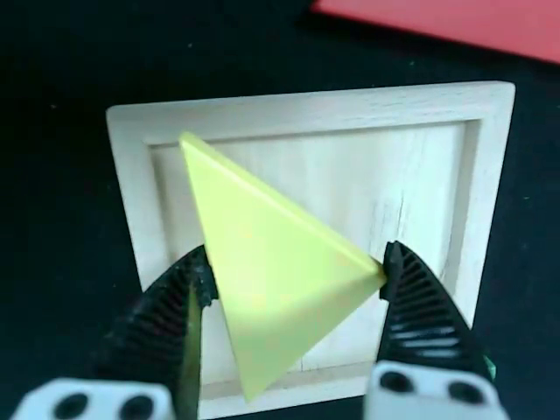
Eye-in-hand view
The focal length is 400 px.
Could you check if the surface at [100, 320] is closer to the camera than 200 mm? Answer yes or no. yes
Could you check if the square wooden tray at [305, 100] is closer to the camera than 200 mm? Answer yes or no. yes
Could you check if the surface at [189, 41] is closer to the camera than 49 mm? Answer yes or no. no
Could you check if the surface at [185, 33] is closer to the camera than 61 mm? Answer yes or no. no
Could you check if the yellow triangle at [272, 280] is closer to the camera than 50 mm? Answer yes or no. no
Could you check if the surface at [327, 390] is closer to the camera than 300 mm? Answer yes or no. yes
